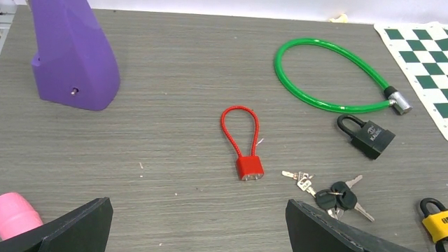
With the gripper opened to 7cm, will the black padlock fit between the fingers? (Y/N)

Y

Along its longest axis, how long is the black padlock? (Unit: centimetres) Reply in plain English.

Around 8.9cm, longest side.

